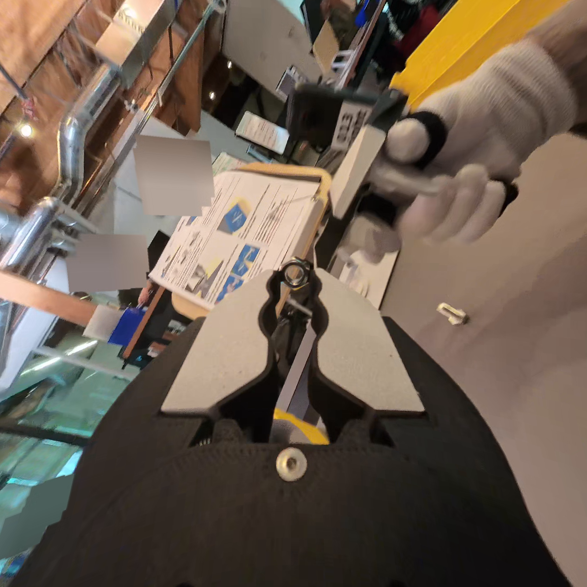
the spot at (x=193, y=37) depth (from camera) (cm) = 406
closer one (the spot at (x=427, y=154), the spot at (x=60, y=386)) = spot at (x=427, y=154)
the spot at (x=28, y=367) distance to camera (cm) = 341
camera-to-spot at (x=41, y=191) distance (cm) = 309
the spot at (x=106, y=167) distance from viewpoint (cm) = 367
